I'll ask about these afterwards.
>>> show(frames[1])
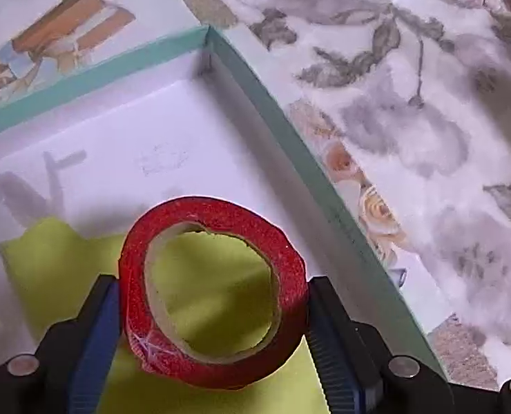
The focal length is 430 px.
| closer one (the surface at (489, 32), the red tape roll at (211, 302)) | The red tape roll at (211, 302). |
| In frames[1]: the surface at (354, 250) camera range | 15.5 centimeters. |
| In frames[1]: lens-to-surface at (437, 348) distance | 16.1 centimeters. |
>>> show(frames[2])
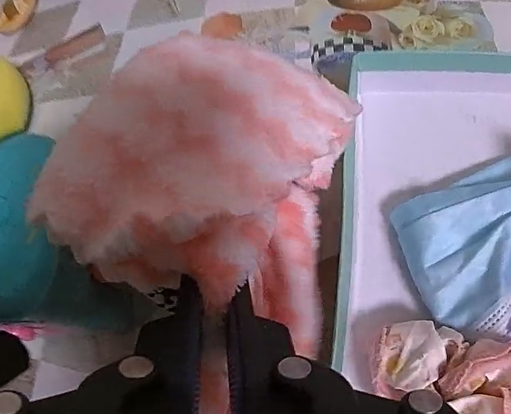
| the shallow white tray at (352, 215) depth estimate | 18.2 centimeters. |
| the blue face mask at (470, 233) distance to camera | 16.7 centimeters. |
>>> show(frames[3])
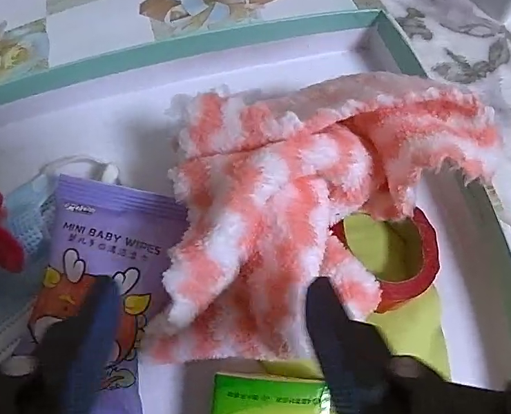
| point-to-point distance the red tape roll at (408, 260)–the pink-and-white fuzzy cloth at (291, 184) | 7.7 centimeters. |
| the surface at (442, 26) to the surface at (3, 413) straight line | 30.4 centimeters. |
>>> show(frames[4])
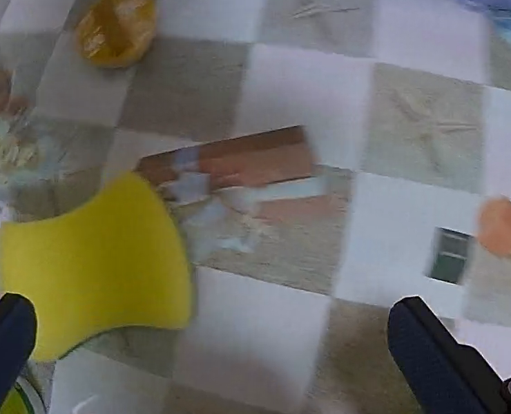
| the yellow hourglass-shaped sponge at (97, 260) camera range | 18.4 centimeters. |
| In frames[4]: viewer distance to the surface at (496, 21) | 20.7 centimeters. |
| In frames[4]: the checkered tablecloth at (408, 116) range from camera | 20.6 centimeters. |
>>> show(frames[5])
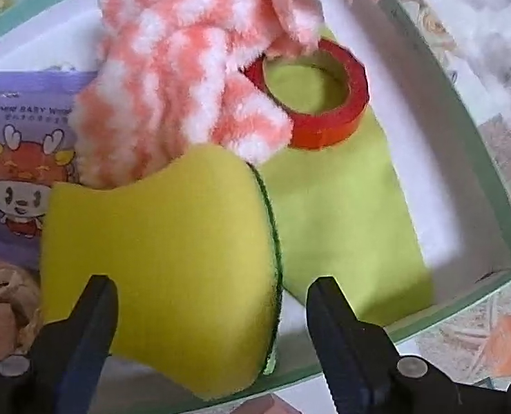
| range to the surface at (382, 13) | 18.5 centimeters. |
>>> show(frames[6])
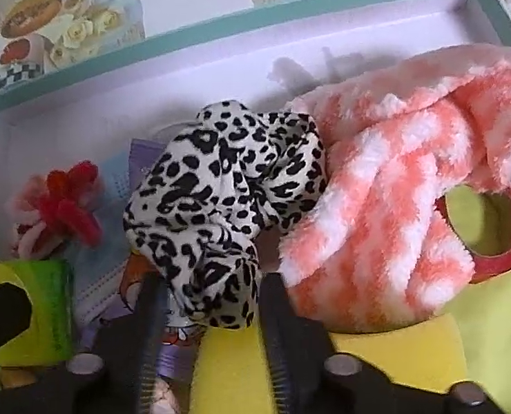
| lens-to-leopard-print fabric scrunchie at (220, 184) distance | 13.9 centimeters. |
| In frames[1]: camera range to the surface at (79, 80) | 17.2 centimeters. |
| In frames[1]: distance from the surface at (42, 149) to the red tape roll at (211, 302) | 11.0 centimeters. |
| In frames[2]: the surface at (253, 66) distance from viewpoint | 12.3 centimeters. |
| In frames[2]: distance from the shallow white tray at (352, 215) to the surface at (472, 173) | 7.4 centimeters. |
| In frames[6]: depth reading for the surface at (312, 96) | 17.7 centimeters. |
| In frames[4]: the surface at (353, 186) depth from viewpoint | 20.5 centimeters. |
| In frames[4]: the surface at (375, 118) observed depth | 20.8 centimeters. |
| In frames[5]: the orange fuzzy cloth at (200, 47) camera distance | 15.2 centimeters. |
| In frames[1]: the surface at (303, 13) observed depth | 23.1 centimeters. |
